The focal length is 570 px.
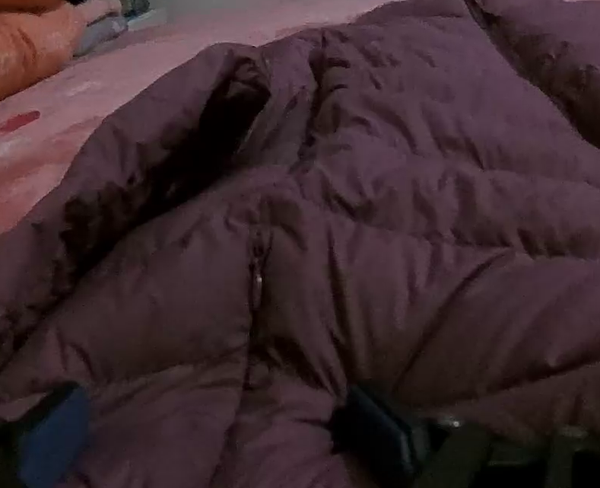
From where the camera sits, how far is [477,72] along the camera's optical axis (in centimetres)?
28.7

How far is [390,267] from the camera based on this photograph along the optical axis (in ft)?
0.55

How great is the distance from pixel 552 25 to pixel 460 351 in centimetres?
28.1

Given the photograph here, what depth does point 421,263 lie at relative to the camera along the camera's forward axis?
0.17m

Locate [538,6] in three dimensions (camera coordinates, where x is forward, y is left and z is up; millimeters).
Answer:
(371, -179, 172)

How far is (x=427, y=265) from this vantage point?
0.17 m

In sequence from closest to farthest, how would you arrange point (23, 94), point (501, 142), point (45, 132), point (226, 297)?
point (226, 297) < point (501, 142) < point (45, 132) < point (23, 94)

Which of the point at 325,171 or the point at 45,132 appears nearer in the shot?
the point at 325,171

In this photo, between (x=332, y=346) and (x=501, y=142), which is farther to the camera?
(x=501, y=142)

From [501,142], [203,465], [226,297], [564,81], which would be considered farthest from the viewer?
[564,81]

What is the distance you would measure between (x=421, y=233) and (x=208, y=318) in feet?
0.24

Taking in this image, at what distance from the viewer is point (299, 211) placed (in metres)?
0.18

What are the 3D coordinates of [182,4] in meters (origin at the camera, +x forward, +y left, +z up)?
(2.387, 0.504, 1.079)

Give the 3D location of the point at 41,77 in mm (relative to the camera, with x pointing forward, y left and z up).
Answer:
(951, 467, 312)

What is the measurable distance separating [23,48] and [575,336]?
3.254 feet

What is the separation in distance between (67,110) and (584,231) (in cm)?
60.5

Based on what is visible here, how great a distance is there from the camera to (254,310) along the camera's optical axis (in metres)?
0.17

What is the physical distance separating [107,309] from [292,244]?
61 mm

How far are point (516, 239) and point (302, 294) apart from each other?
7.1 cm

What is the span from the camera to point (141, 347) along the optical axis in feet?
0.54

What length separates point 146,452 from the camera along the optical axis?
0.14 meters

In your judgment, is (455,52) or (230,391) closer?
(230,391)

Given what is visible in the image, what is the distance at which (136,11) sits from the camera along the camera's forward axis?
7.483 feet
